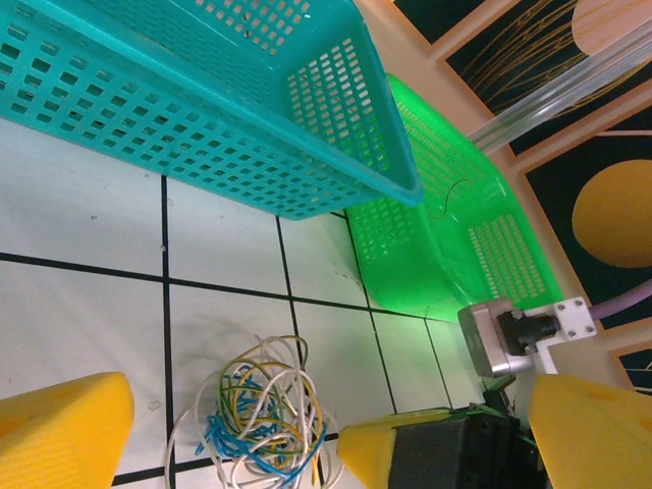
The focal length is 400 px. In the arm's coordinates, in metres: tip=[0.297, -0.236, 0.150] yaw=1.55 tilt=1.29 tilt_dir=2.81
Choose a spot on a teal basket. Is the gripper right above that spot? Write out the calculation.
Teal basket: at (96, 70)
Spot straight below the gripper: (86, 476)
Offset right in the picture ≈ -0.077 m (measured parallel to the ground, though from here the point appears right of the landing spot)
Offset up in the picture ≈ 0.135 m
Picture right, in the arm's axes = (cos(yaw), sin(yaw)) = (cos(1.55), sin(1.55)) = (0.021, 1.000)
Picture up, in the arm's axes = (-sin(yaw), cos(yaw)) = (-1.000, 0.021)
Move = offset right × picture right + offset up × picture up = -0.077 × (0.021, 1.000) + 0.135 × (-1.000, 0.021) = (-0.137, -0.074) m
New position = tip + move = (0.297, -0.236) + (-0.137, -0.074) = (0.160, -0.310) m
Length of the move = √((-0.137)² + (-0.074)²) = 0.156 m
Lined up (within 0.02 m)? 0.156 ≥ 0.02, so no
